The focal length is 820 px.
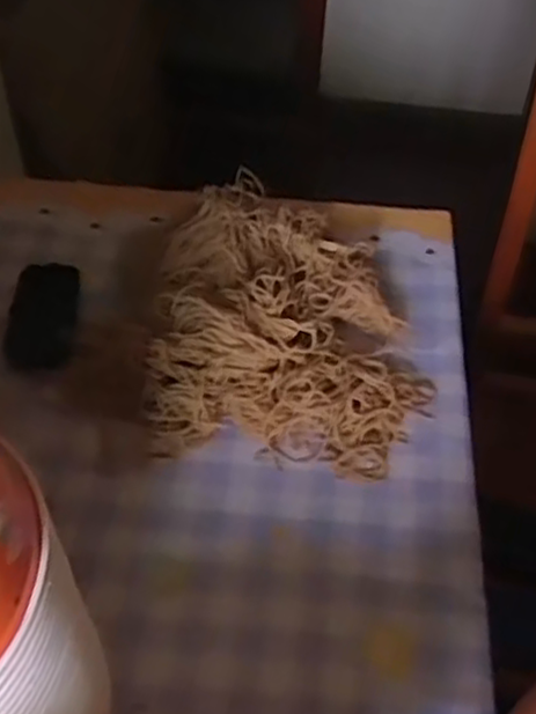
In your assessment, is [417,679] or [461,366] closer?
[417,679]

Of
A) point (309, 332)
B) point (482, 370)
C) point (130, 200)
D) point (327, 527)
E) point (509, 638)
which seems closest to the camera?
point (327, 527)

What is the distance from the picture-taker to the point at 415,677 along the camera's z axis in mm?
545

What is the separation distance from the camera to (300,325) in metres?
0.679

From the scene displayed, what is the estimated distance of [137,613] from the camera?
56.9 cm

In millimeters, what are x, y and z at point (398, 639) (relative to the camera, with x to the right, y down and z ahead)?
(90, 194, 561)

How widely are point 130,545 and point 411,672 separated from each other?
0.707 feet

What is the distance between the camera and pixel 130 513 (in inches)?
24.01

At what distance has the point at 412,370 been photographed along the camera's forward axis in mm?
709

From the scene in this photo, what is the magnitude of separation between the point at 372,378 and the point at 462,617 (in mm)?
199

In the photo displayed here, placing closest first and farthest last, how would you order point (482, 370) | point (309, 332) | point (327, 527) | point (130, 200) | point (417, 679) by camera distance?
point (417, 679) < point (327, 527) < point (309, 332) < point (130, 200) < point (482, 370)

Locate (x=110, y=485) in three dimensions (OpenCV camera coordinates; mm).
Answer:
(-119, 97, 625)

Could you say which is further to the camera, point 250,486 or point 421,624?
point 250,486

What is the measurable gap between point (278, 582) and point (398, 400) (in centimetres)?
18.2

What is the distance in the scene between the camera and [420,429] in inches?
26.29

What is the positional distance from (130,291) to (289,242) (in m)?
0.161

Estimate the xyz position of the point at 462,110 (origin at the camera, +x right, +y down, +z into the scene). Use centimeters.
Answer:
(59.2, -75.0, 245.3)

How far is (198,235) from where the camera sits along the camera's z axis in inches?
28.06

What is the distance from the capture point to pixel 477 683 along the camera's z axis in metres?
0.542

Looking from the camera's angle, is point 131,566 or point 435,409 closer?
point 131,566

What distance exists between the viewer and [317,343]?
0.675 meters

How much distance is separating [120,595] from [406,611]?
201 millimetres

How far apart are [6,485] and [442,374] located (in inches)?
18.11
